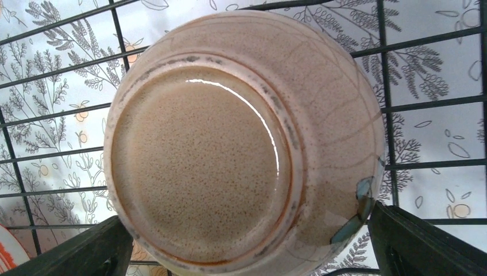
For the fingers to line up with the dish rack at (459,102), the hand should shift 102 mm right.
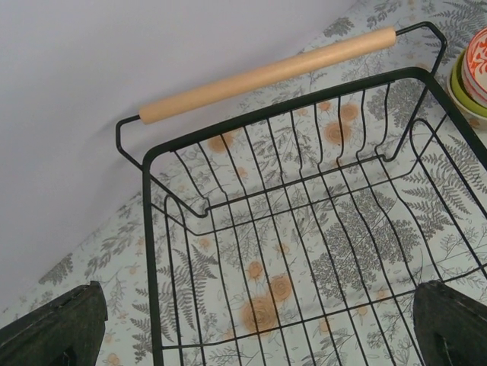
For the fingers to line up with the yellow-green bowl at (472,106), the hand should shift 265 mm right.
